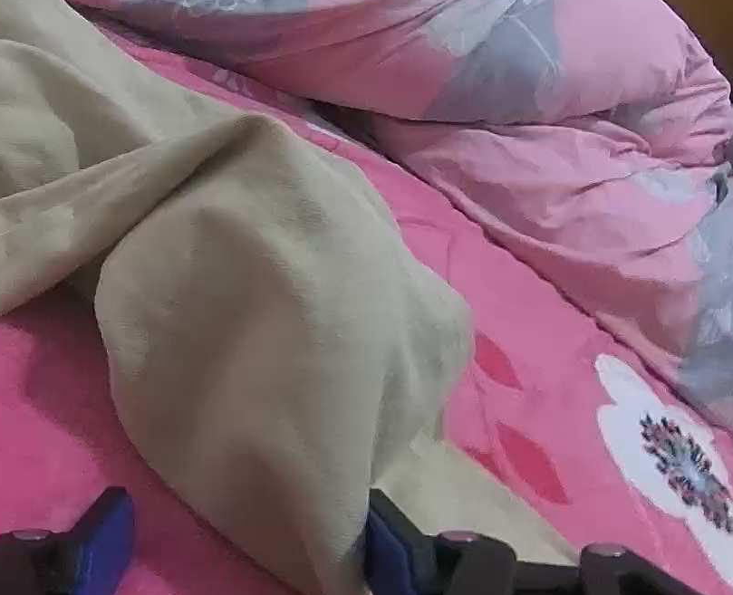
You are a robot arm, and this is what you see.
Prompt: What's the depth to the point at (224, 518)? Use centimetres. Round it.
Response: 15

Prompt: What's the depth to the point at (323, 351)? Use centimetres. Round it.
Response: 13

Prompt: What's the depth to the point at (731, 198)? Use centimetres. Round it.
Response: 78

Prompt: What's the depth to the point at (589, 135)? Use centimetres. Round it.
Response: 69

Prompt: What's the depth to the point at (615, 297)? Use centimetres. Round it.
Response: 60

